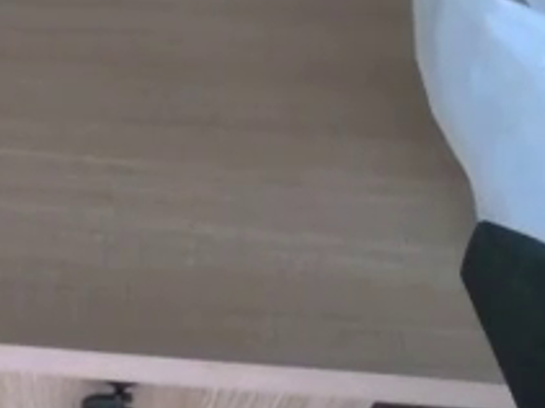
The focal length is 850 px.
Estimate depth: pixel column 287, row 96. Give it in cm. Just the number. 57.0
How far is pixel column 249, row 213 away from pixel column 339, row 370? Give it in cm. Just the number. 10.7
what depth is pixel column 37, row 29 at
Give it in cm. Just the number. 56.6
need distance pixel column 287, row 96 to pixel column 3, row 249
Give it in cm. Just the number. 21.4
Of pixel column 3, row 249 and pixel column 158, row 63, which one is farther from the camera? pixel column 158, row 63
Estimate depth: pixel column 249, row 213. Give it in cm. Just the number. 50.1
